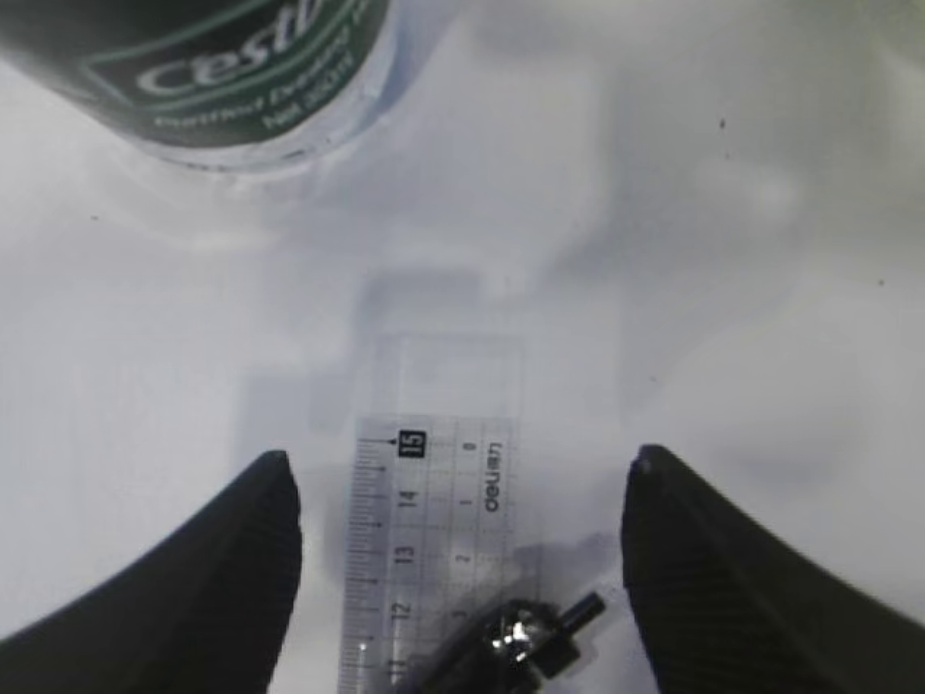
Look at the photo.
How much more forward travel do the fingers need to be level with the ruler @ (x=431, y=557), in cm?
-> 0.9 cm
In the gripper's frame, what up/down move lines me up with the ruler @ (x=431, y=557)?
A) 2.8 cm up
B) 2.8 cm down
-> B
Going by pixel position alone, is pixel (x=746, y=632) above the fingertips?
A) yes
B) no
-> B
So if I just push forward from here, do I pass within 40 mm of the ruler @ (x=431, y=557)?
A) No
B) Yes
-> B
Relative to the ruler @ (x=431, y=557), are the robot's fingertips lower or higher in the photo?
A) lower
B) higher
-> B
